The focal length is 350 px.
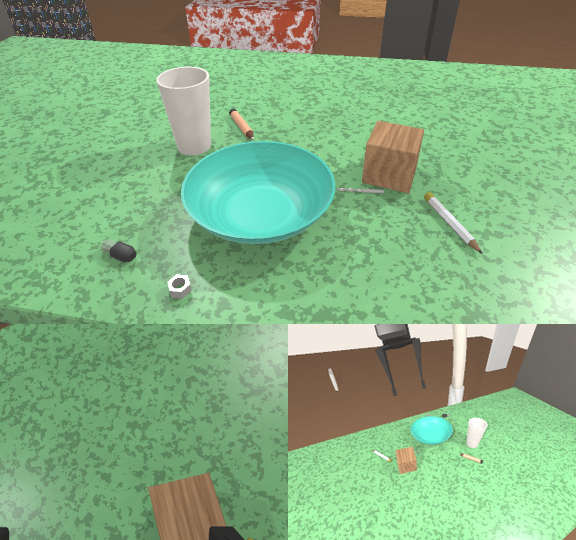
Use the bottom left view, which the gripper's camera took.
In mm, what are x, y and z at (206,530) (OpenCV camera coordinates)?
(55, 86, 308)

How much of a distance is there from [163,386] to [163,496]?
0.552 ft

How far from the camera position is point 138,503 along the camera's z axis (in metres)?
0.386

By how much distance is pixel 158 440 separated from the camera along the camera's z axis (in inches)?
16.35

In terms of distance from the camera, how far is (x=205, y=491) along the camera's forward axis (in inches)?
12.71

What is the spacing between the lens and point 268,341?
453mm

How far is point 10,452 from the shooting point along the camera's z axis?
43.6 centimetres

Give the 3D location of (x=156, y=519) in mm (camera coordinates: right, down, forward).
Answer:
(11, 80, 318)

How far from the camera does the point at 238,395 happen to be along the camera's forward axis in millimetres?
426

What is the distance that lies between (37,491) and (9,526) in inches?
1.98

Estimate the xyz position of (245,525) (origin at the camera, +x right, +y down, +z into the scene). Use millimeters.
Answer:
(102, 95, 363)

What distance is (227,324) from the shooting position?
474mm

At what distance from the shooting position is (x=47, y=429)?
0.443 metres

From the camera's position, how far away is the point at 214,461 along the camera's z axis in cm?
39.6
